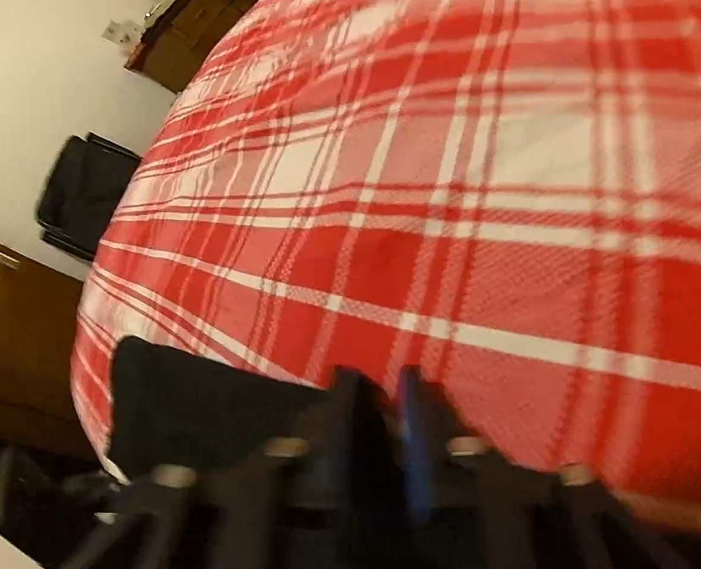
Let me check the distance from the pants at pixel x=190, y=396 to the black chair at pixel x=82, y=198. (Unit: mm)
Approximately 1887 millimeters
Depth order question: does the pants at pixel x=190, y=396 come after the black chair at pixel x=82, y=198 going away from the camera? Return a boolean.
False
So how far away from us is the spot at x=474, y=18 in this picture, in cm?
Approximately 17.1 centimeters
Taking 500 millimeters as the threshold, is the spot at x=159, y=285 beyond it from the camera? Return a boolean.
False
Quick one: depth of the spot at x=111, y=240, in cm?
Approximately 44.5 centimeters
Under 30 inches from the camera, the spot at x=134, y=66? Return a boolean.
False
